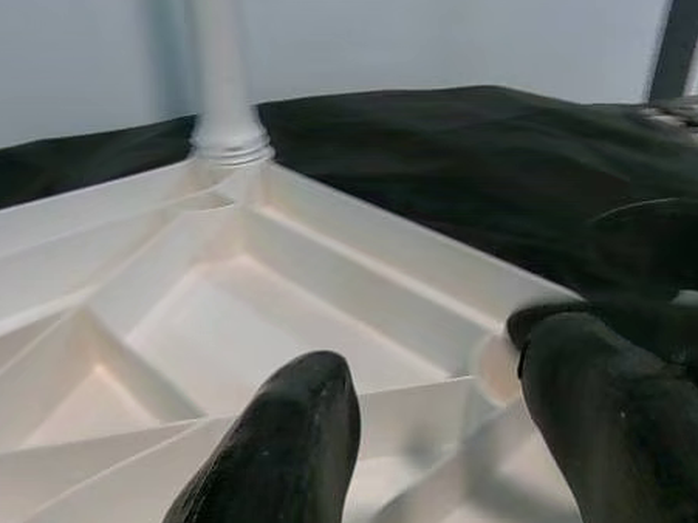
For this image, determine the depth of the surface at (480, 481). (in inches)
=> 8.1
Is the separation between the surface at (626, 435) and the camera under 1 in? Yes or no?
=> no
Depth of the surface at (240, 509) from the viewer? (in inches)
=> 2.4
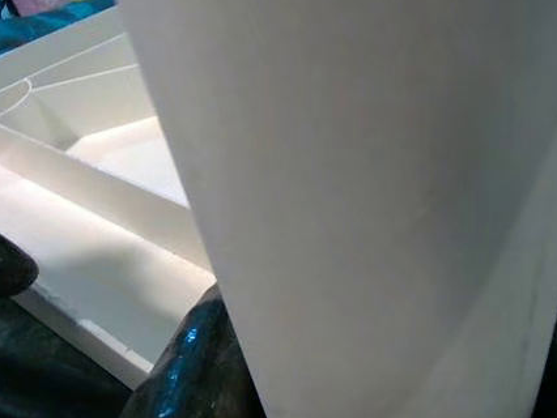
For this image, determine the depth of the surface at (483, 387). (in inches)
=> 2.1
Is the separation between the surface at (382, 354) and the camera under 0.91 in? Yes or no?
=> no
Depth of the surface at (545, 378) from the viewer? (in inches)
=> 2.3
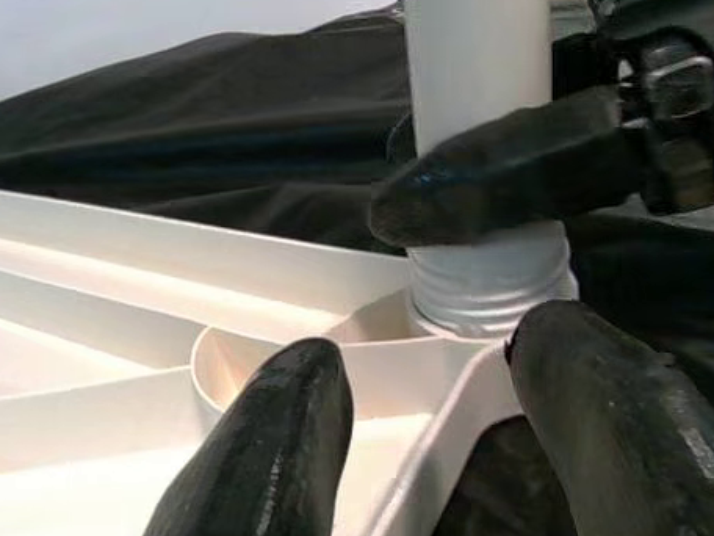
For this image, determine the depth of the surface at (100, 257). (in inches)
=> 11.2
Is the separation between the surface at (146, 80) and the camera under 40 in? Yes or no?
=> yes
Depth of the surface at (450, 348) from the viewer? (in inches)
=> 6.8
